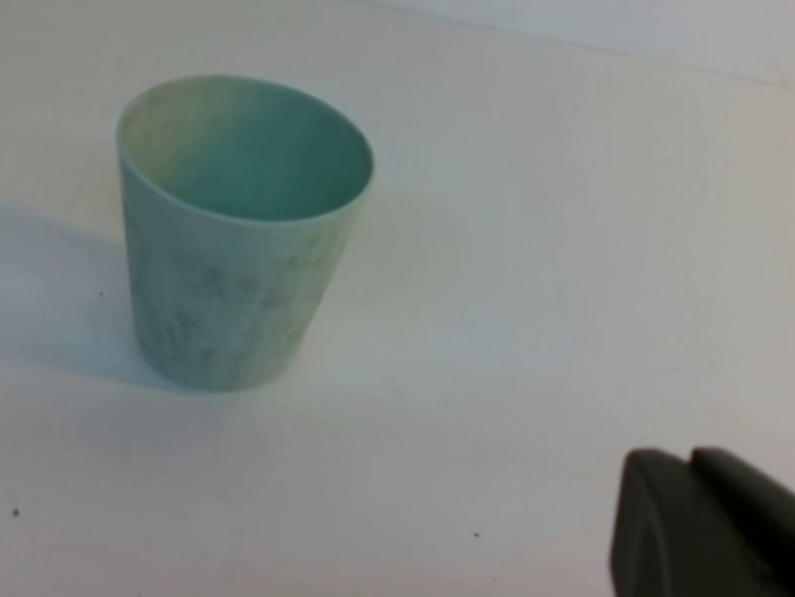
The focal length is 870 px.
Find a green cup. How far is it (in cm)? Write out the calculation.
Position in the image: (247, 174)
Edge pixels: (239, 78), (264, 380)
Size in pixels = √((264 - 239)² + (380 - 78)²) = 303 px
Physical size ≈ 10.5 cm
Distance from the camera = focal length · physical size / size in pixels = 870 · 10.5 / 303 = 30.1 cm
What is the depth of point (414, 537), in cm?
28.0
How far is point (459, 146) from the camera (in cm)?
46.9
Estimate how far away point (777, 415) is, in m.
0.358
